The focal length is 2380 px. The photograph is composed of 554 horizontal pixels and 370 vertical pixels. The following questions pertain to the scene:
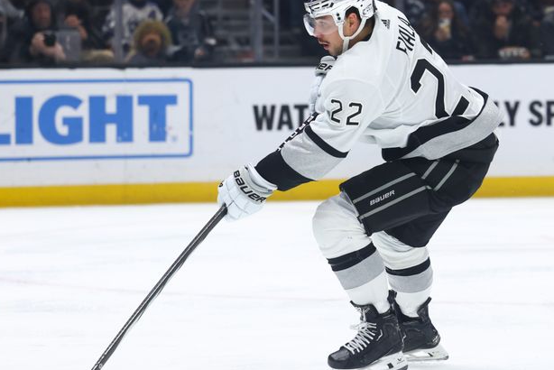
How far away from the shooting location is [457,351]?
677 cm

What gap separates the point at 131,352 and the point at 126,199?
7.73m

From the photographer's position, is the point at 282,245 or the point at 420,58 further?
the point at 282,245

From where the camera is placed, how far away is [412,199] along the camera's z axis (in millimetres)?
6113

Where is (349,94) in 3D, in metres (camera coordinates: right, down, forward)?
(0.17, -0.22, 5.70)

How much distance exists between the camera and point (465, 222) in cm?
1261

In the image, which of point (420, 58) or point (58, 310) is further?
point (58, 310)

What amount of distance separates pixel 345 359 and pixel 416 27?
29.7ft

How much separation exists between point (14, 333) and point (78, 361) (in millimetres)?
805

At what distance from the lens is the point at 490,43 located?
597 inches

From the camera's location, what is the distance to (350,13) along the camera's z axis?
5.87m

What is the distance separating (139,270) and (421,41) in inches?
153

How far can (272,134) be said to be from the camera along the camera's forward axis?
48.5 feet

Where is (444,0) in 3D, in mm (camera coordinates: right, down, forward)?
(1065, -1175, 15117)

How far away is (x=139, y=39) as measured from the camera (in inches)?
574

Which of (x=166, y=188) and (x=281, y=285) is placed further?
(x=166, y=188)

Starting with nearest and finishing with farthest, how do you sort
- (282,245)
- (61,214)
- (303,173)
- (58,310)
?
(303,173) → (58,310) → (282,245) → (61,214)

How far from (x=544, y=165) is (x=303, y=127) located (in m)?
9.34

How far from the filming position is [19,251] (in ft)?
36.1

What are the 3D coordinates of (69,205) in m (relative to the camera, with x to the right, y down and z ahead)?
(-1.26, 0.12, 14.42)

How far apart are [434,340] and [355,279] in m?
0.53

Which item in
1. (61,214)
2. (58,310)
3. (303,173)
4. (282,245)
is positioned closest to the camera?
(303,173)

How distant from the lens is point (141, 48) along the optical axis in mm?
14571
